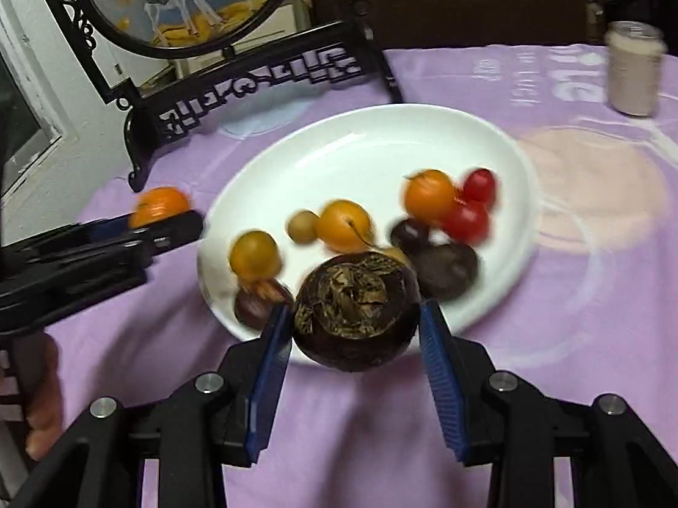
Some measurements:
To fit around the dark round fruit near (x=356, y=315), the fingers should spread 4 centimeters.
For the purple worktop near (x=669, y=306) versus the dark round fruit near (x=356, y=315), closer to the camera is the dark round fruit.
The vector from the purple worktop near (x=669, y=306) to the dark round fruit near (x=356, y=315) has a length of 20 centimeters.
